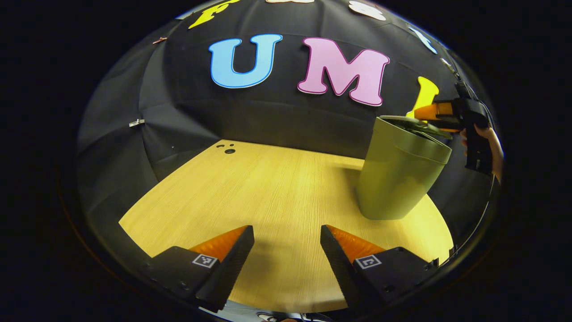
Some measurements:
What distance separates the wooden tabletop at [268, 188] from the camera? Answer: Somewhere near 458 mm.
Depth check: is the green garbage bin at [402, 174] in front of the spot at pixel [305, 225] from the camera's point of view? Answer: Yep
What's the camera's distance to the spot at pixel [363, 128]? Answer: It's roughly 558 mm from the lens.
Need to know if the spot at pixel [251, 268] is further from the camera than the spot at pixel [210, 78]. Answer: Nope
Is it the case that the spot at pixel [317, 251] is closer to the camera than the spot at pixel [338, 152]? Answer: Yep
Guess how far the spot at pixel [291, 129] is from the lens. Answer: Close to 632 mm.
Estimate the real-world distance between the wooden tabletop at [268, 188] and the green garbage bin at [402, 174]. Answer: Around 391 mm, point to point.
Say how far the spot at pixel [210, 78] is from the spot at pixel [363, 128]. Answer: About 751 mm apart.
